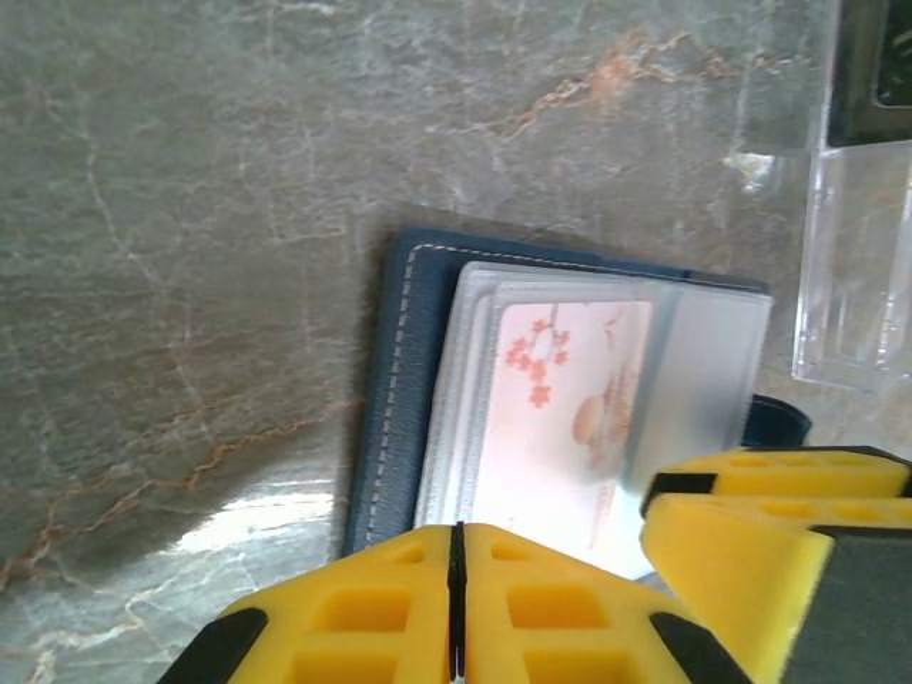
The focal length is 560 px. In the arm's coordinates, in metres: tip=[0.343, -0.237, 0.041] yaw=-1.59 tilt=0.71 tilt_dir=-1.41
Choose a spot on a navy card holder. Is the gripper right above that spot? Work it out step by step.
Navy card holder: at (388, 385)
Where the gripper would land: (380, 490)
Offset right in the picture ≈ 0.004 m
Offset up in the picture ≈ 0.022 m
Picture right, in the arm's axes = (cos(yaw), sin(yaw)) = (cos(-1.59), sin(-1.59)) = (-0.019, -1.000)
Picture up, in the arm's axes = (-sin(yaw), cos(yaw)) = (1.000, -0.019)
Move = offset right × picture right + offset up × picture up = 0.004 × (-0.019, -1.000) + 0.022 × (1.000, -0.019) = (0.022, -0.004) m
Target = tip + move = (0.343, -0.237) + (0.022, -0.004) = (0.365, -0.241) m
Length of the move = √(0.022² + (-0.004)²) = 0.022 m
Lined up (within 0.02 m)? 0.022 ≥ 0.02, so no
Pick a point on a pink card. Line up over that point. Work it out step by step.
Pink card: at (565, 385)
Where the gripper would land: (380, 490)
Offset right in the picture ≈ 0.053 m
Offset up in the picture ≈ 0.008 m
Picture right, in the arm's axes = (cos(yaw), sin(yaw)) = (cos(-1.59), sin(-1.59)) = (-0.019, -1.000)
Picture up, in the arm's axes = (-sin(yaw), cos(yaw)) = (1.000, -0.019)
Move = offset right × picture right + offset up × picture up = 0.053 × (-0.019, -1.000) + 0.008 × (1.000, -0.019) = (0.007, -0.053) m
Target = tip + move = (0.343, -0.237) + (0.007, -0.053) = (0.350, -0.290) m
Length of the move = √(0.007² + (-0.053)²) = 0.053 m
Lined up before the move (within 0.02 m)? 0.053 ≥ 0.02, so no
